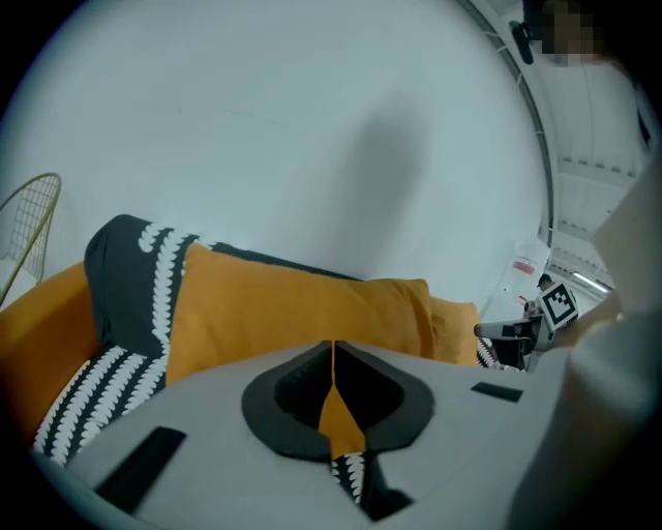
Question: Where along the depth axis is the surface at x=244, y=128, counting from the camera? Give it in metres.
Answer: It's 0.253 metres away.

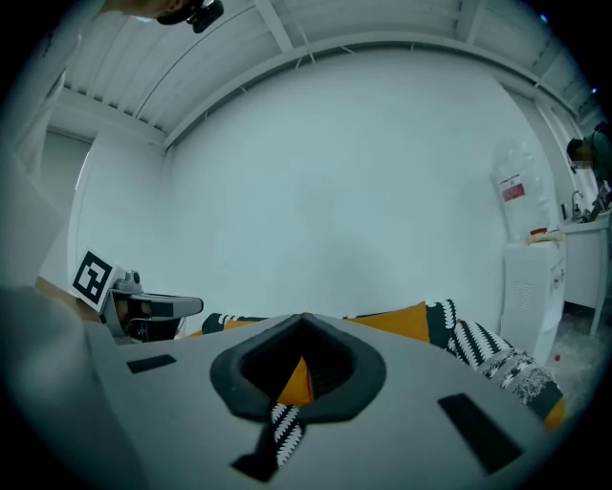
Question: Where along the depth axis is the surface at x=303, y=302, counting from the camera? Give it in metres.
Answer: It's 0.742 metres away.

